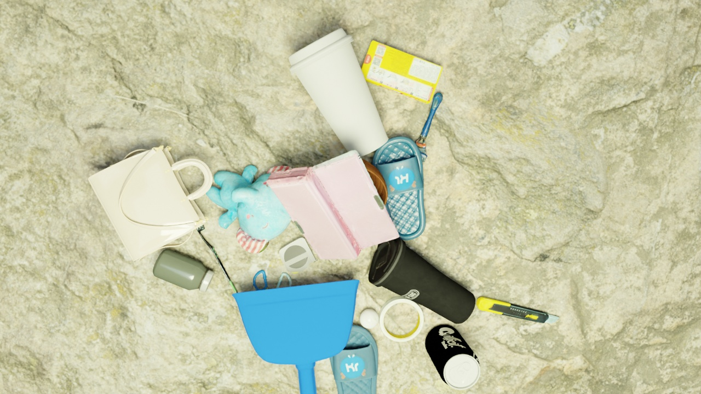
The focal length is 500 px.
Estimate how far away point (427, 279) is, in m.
0.96
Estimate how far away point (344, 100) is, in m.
0.88
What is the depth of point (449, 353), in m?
0.97
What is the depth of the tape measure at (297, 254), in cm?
102.6
